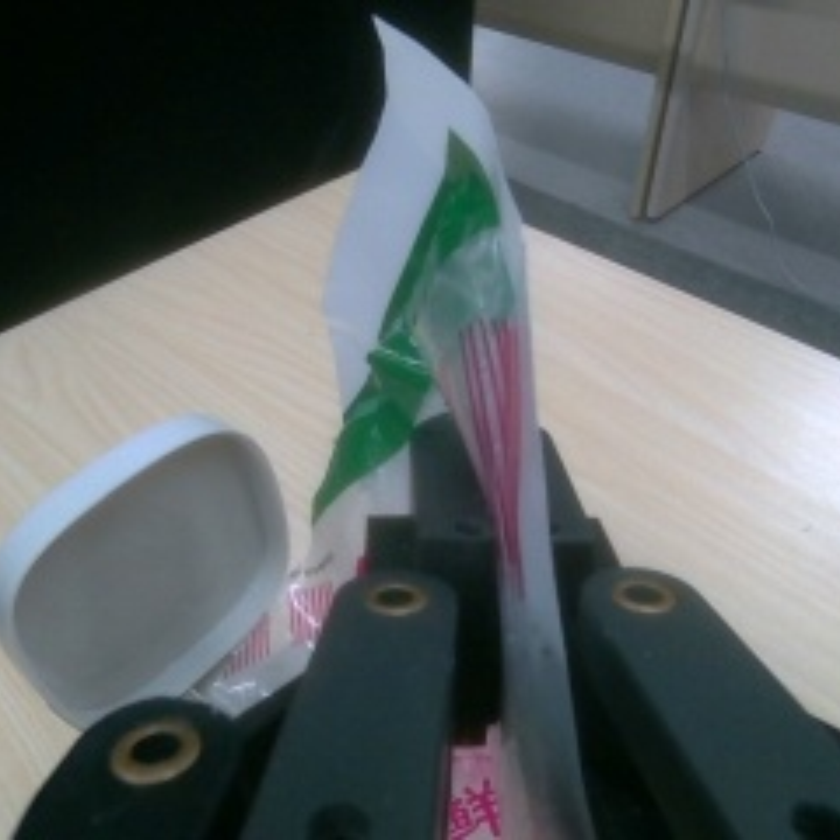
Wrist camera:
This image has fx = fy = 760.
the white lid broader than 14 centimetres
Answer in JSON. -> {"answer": false}
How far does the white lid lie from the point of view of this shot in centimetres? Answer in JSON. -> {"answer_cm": 18.1}
